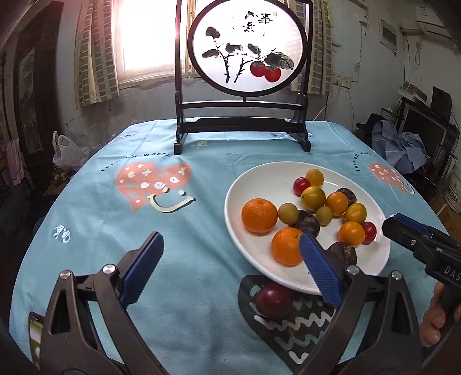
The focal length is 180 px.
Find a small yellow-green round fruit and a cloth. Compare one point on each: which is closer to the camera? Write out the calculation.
Small yellow-green round fruit: pixel (288, 214), depth ≈ 20.1 cm
Cloth: pixel (192, 313), depth ≈ 14.4 cm
Compare the depths: 14.4 < 20.1
Closer to the camera: cloth
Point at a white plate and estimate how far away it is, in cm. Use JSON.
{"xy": [269, 181], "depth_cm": 30.6}
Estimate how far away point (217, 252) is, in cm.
20.5
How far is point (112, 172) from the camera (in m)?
0.313
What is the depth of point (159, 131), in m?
0.535
